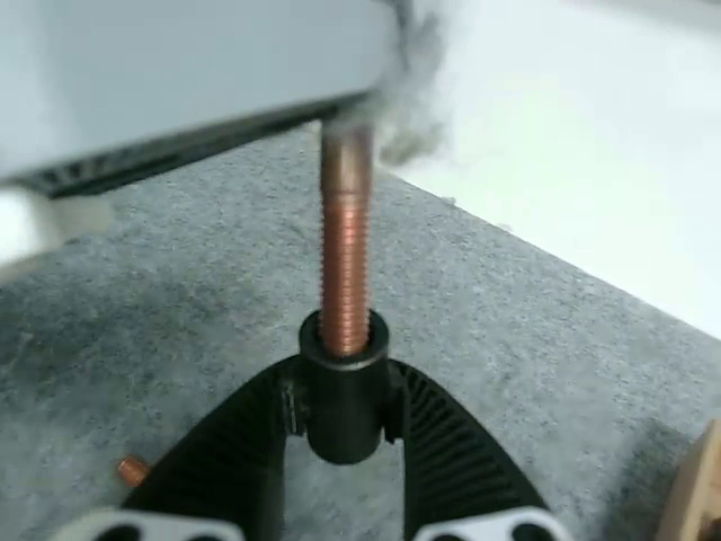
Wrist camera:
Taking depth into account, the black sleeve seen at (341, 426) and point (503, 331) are 0.276 m apart.
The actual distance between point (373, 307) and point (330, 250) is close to 0.261 m.
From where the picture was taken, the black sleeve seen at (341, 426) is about 0.112 m away.
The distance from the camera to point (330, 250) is 0.101 m.
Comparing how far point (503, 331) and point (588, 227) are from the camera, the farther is point (588, 227).
